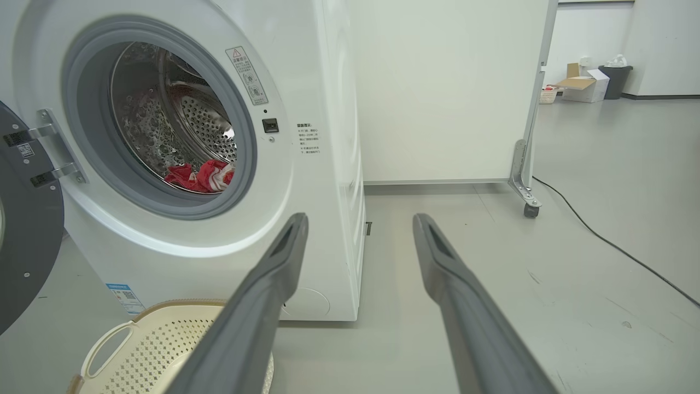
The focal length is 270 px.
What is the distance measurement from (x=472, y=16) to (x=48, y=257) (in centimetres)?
106.0

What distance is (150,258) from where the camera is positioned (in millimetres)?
512

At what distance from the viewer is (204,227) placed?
1.599 feet

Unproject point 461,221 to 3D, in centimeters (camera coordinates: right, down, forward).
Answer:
(37.7, 8.9, 90.3)

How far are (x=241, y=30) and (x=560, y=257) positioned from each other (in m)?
0.891

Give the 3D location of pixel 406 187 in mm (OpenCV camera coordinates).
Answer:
(239, -29, 1135)

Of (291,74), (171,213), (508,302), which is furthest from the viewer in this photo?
(508,302)

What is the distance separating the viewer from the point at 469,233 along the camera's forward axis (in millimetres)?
842

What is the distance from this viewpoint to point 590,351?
0.496 metres

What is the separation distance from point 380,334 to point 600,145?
1591mm

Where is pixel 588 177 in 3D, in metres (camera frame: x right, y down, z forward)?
(0.988, -0.071, 1.083)

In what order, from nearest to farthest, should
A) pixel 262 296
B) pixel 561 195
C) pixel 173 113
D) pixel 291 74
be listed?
pixel 262 296 → pixel 291 74 → pixel 173 113 → pixel 561 195

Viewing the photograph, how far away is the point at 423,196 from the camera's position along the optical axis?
1067 millimetres

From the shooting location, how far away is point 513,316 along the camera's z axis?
0.576m

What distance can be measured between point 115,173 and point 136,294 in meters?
0.286

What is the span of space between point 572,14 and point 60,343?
11.520 feet

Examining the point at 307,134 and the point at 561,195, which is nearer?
the point at 307,134

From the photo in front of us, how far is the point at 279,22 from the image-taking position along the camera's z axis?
30.3 cm

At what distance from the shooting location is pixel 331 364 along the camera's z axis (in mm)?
511

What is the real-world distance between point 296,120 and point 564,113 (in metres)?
2.363

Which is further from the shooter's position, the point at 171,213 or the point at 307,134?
the point at 171,213

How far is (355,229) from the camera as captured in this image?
59.1cm

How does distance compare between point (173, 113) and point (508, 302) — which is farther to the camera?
point (173, 113)
